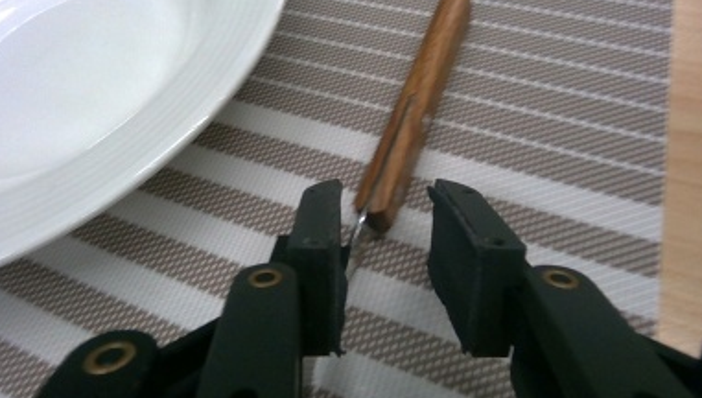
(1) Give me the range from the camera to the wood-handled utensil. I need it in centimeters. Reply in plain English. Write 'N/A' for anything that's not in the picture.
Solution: Maybe 12.2 cm.
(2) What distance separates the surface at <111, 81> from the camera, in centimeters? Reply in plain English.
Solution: Its depth is about 15.5 cm.
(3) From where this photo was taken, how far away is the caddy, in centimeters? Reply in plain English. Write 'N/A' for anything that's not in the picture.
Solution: N/A
